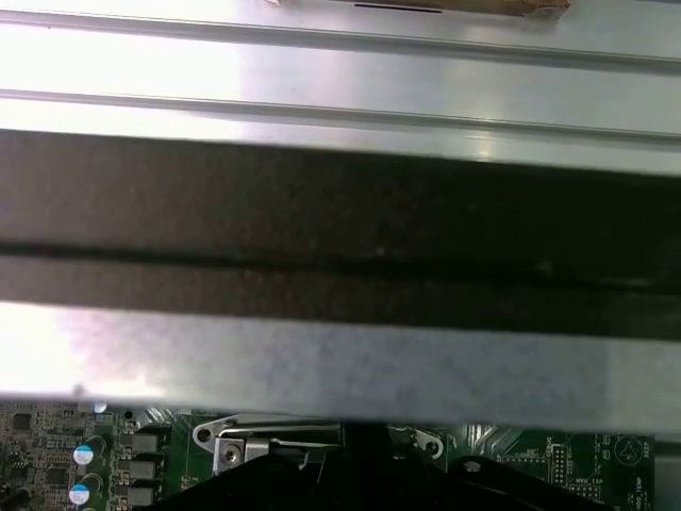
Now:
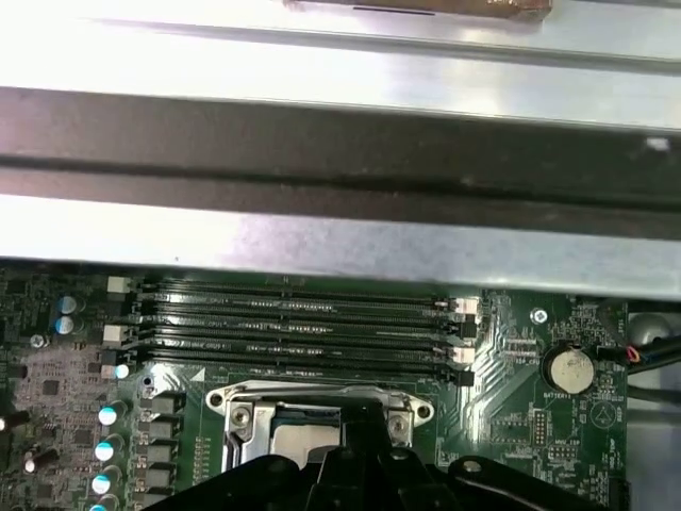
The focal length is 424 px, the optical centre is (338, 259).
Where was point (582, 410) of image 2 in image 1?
[605, 445]
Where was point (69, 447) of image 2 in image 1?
[42, 488]
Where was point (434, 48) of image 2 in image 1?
[442, 48]
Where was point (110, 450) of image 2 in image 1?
[86, 493]
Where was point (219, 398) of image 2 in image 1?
[207, 433]
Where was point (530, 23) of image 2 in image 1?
[545, 22]
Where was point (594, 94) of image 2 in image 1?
[614, 98]
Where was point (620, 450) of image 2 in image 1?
[648, 489]
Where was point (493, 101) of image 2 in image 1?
[505, 106]
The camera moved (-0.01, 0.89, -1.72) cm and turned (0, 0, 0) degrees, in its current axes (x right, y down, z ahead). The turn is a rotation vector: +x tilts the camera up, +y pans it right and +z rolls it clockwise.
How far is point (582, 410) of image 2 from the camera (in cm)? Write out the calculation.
Match in image 1: (605, 445)
Lens distortion: small
With the camera's turn undone = (605, 445) rotated by (0, 0, 0) degrees = (605, 445)
Shift in y = 445 - 410 = 35 px
Pixels from centre = 445 - 259 = 186 px
Depth = (focal length · move down - pixels from centre · move ahead) / shift = (424 · 0.89 - 186 · (-1.72)) / 35 = (377.36 - (-319.92)) / 35 = 697.28 / 35 = 19.9 cm
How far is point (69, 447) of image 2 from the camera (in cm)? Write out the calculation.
Match in image 1: (42, 488)
Lens distortion: small
With the camera's turn undone = (42, 488) rotated by (0, 0, 0) degrees = (42, 488)
Shift in y = 488 - 447 = 41 px
Pixels from centre = 488 - 259 = 229 px
Depth = (focal length · move down - pixels from centre · move ahead) / shift = (424 · 0.89 - 229 · (-1.72)) / 41 = (377.36 - (-393.88)) / 41 = 771.24 / 41 = 18.8 cm
